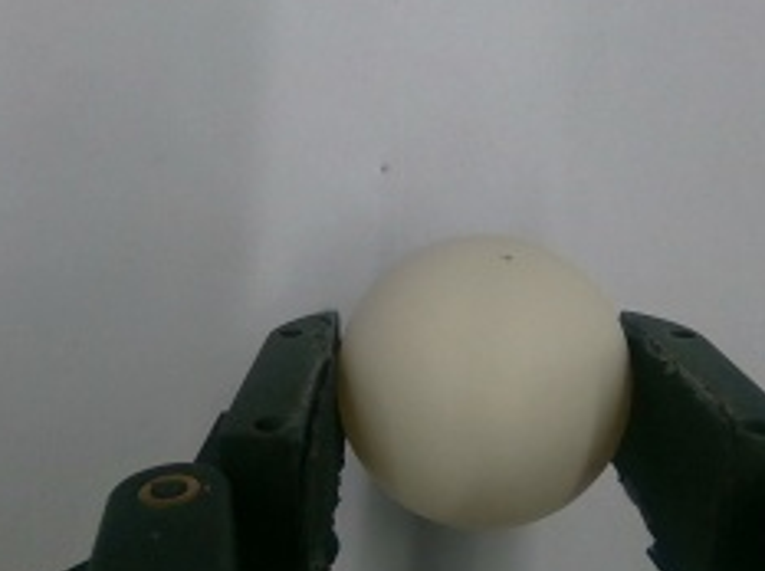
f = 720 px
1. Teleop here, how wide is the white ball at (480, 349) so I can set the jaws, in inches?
~1.4 inches
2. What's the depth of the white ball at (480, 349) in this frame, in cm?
~7.7 centimetres
